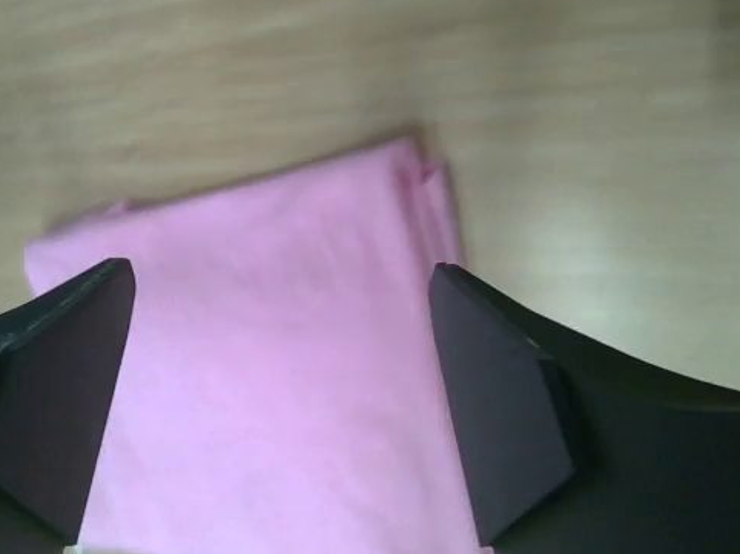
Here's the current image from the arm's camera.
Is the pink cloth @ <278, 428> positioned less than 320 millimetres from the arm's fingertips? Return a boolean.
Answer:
True
